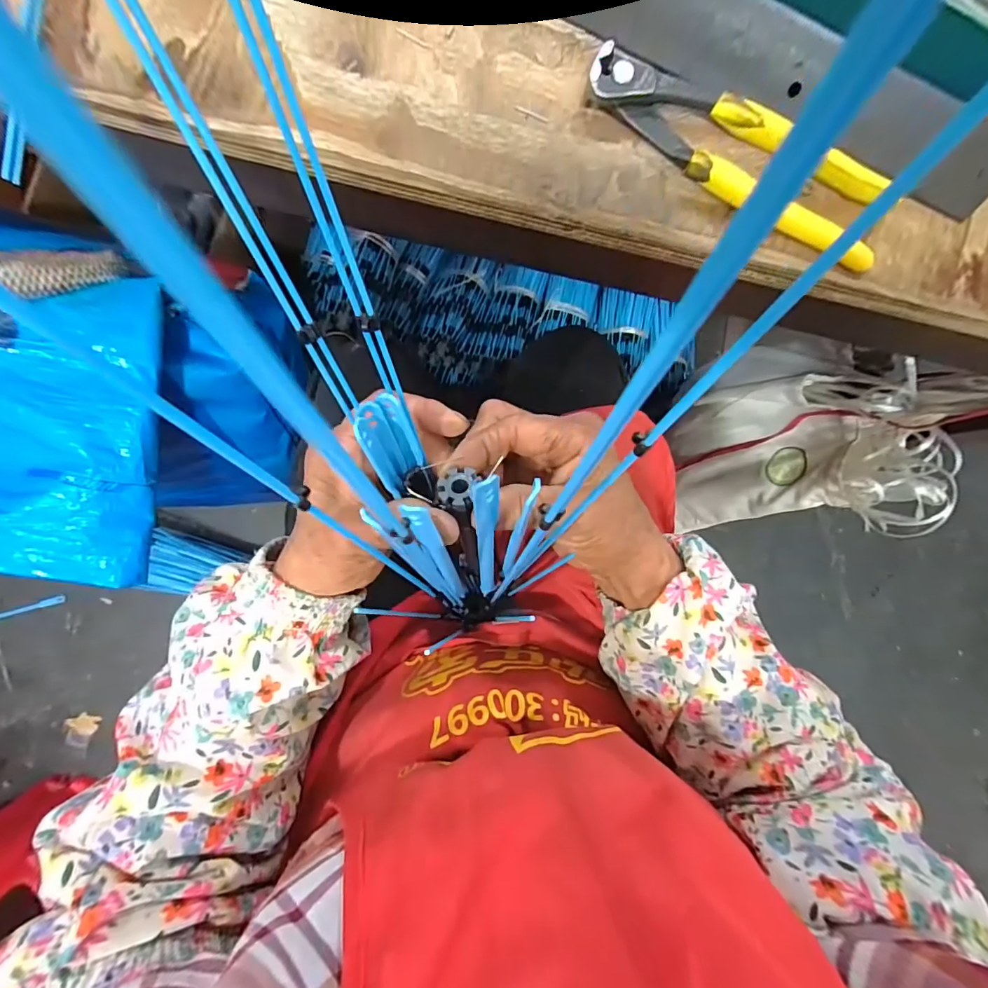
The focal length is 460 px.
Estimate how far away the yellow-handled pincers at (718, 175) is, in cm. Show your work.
Endpoints: (588, 93), (870, 248)
Actual size: about 16.0 cm
Apparent size = sqrt((870 - 588)^2 + (248 - 93)^2) = 322 px
Depth = focal length * actual size / apparent size = 460 * 16.0 / 322 = 22.9 cm
